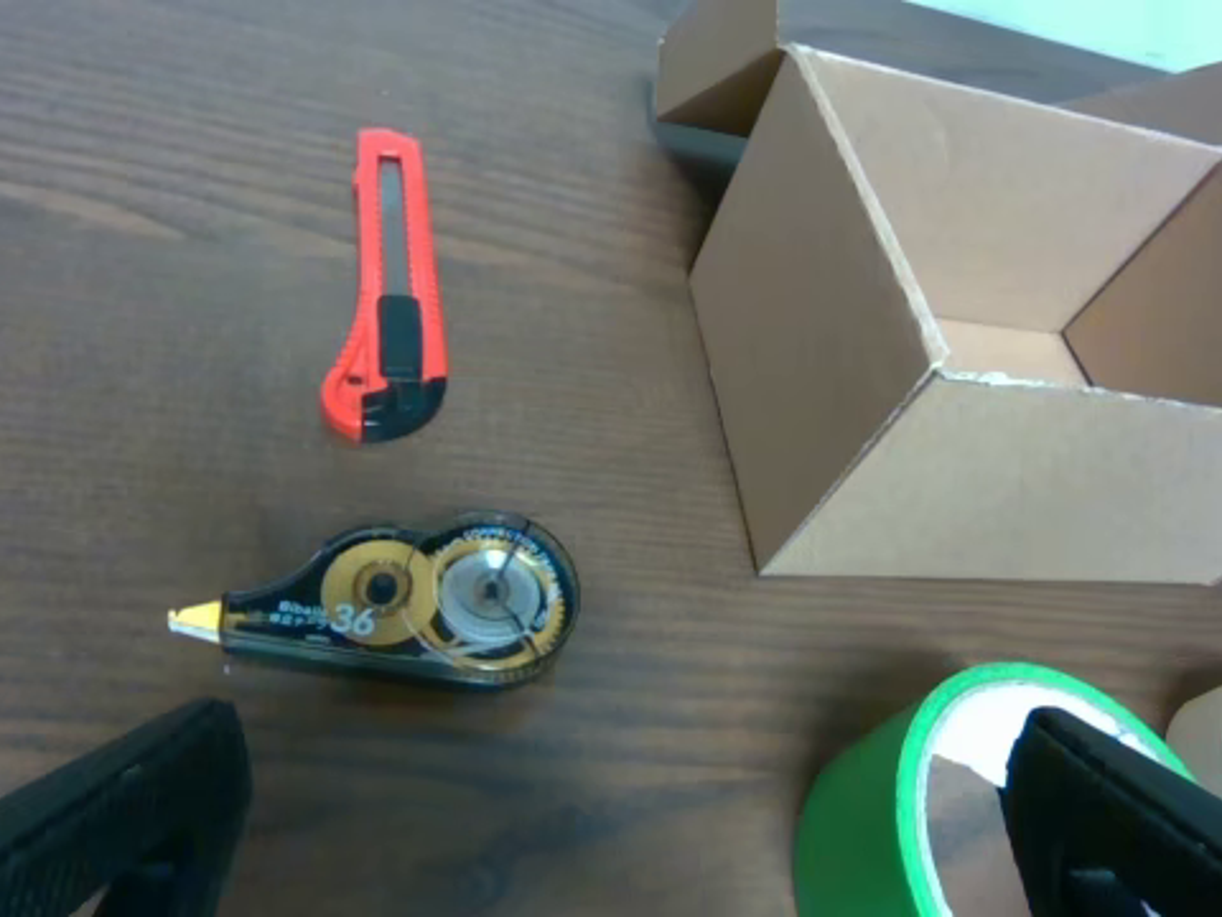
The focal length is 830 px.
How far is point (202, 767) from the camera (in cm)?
8.9
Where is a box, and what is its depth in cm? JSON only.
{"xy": [953, 416], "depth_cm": 20.2}
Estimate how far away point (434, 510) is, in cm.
26.7
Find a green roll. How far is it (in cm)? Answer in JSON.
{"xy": [861, 874], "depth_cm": 18.0}
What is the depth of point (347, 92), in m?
0.415
